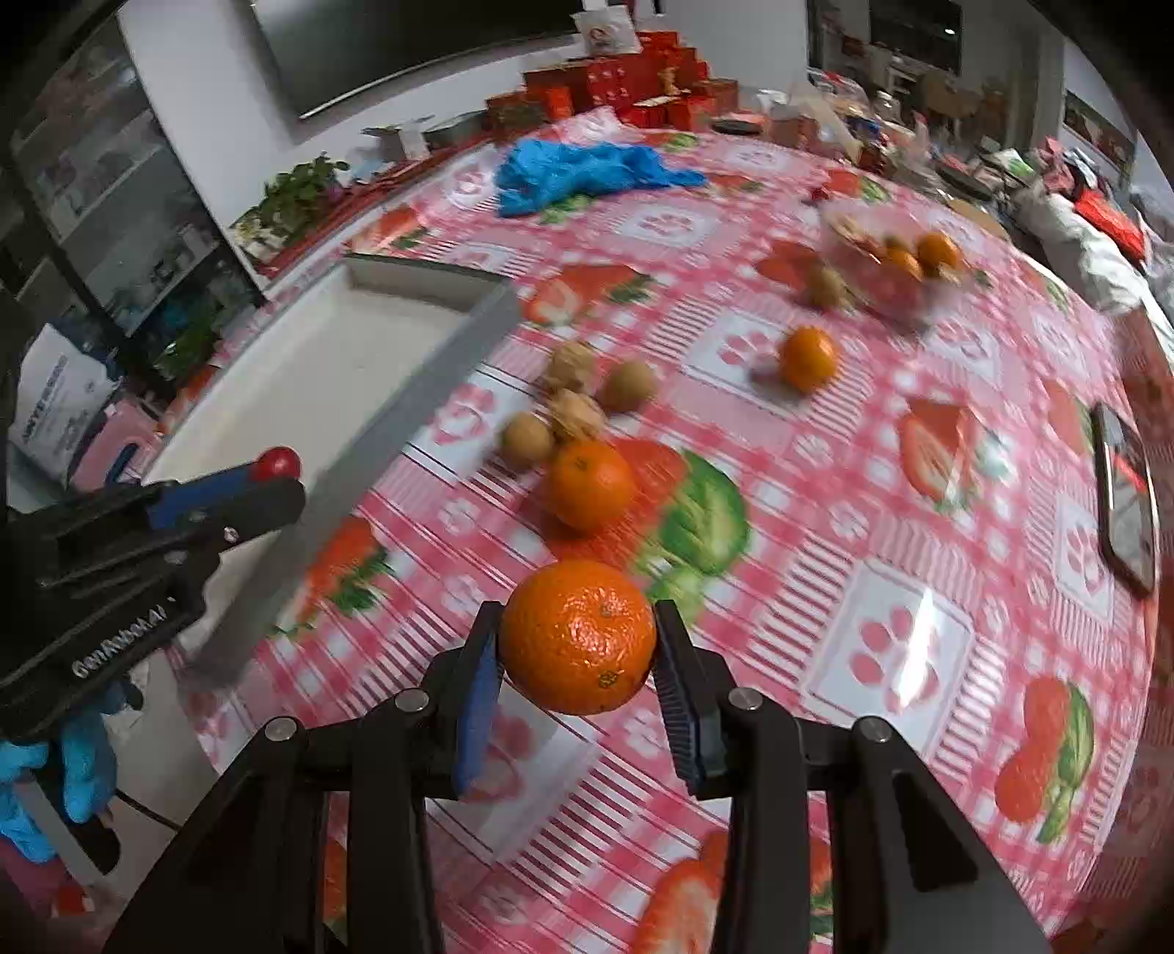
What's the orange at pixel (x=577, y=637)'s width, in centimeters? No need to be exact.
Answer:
4 centimeters
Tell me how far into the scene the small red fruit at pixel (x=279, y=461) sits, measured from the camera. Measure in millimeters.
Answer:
145 millimeters
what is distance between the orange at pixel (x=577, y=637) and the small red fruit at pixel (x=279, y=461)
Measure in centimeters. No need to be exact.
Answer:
13 centimeters
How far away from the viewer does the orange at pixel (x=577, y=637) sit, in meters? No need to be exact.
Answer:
0.09 meters
